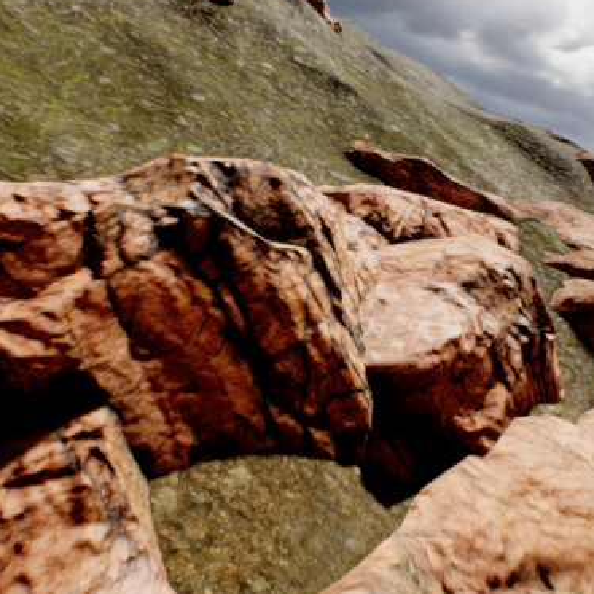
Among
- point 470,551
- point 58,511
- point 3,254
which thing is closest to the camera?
point 58,511

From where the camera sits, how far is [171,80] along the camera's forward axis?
3810 cm

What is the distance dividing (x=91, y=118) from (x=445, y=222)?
24.5 meters

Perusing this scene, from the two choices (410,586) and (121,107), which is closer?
(410,586)

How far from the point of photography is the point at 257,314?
19604 mm

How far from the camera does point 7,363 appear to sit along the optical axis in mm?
16385

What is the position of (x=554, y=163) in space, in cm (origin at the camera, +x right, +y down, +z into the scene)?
(3742, -1943, 6718)

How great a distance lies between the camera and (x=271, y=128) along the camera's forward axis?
39945 mm

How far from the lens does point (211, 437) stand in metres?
18.8

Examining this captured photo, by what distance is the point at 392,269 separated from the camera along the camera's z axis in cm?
2944

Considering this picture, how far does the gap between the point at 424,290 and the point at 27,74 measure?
25.7m

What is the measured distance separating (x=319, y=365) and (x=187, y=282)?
236 inches

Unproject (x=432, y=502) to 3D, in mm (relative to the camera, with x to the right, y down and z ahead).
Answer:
(5390, 7835, 20261)

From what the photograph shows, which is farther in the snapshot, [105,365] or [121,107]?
[121,107]

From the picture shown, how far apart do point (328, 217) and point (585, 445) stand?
16794 millimetres

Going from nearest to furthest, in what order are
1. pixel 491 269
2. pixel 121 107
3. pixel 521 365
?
pixel 521 365
pixel 491 269
pixel 121 107

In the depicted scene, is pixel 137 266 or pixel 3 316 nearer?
pixel 3 316

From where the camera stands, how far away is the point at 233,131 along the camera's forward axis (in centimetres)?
3639

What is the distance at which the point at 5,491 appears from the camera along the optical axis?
15596mm

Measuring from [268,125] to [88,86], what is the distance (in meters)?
12.7

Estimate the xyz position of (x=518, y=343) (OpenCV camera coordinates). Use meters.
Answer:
(11.39, 2.31, 25.05)

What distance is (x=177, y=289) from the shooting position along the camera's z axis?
18.5m

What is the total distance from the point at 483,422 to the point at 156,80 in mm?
31736
